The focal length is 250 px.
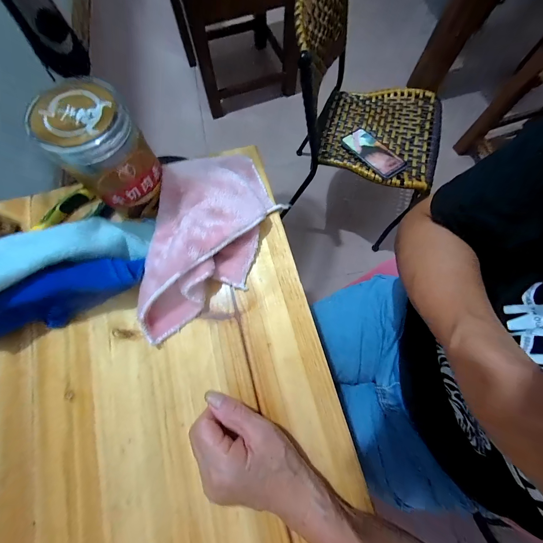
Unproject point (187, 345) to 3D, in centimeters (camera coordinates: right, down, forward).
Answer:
(-9.7, 8.6, 29.1)

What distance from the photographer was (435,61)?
1.238 metres

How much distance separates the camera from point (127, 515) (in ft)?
0.803

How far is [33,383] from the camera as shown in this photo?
0.284 meters

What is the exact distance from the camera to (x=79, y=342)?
0.296 meters

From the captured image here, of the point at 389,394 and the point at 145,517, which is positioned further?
the point at 389,394

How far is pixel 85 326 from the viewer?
30.0cm

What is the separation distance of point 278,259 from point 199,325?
125mm

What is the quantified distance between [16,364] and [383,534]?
1.359ft

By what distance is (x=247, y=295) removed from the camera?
307 mm

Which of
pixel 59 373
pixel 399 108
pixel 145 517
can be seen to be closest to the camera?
pixel 145 517

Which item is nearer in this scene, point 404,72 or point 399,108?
point 399,108

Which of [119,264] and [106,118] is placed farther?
[119,264]

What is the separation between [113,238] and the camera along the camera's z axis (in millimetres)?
286

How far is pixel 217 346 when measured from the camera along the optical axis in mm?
292

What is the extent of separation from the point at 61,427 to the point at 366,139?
798 mm

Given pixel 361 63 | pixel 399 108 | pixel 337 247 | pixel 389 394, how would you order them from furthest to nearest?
pixel 361 63
pixel 337 247
pixel 399 108
pixel 389 394

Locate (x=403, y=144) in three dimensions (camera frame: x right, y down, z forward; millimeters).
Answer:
(343, -331, 655)

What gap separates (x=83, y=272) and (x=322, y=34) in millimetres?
633

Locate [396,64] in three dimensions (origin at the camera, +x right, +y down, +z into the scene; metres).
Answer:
(0.694, -1.148, 1.391)

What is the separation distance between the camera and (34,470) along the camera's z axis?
0.844ft

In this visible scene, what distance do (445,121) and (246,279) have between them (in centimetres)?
137.5

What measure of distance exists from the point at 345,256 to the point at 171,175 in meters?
0.720
